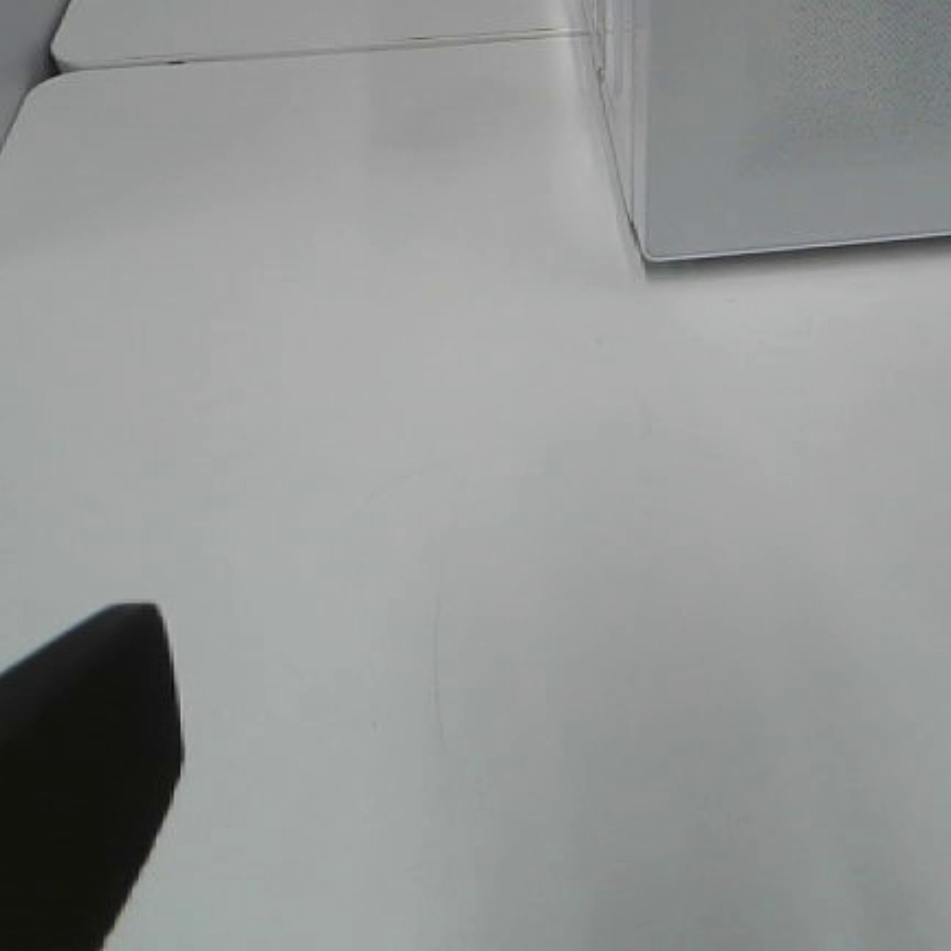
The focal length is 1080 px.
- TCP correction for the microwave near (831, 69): 11 cm to the right / 3 cm up.
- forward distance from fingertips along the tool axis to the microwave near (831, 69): 38 cm.
